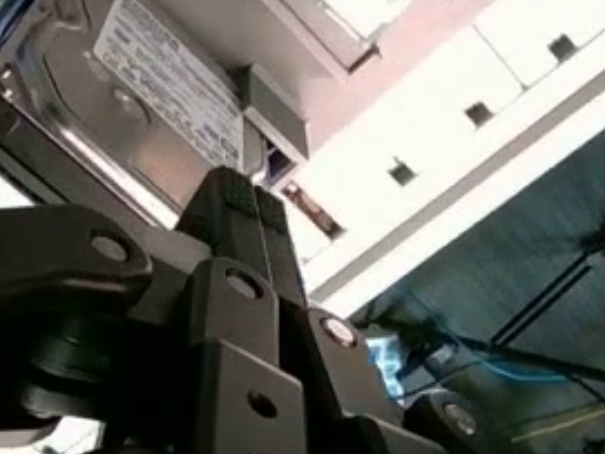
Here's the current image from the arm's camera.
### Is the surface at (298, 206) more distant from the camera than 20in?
no

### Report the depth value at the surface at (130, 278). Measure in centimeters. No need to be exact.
approximately 11cm

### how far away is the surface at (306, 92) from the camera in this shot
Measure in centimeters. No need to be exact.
approximately 36cm

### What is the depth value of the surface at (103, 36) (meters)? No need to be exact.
approximately 0.27m

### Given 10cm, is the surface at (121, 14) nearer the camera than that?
no

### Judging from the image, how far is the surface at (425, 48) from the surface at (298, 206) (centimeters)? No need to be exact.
approximately 9cm

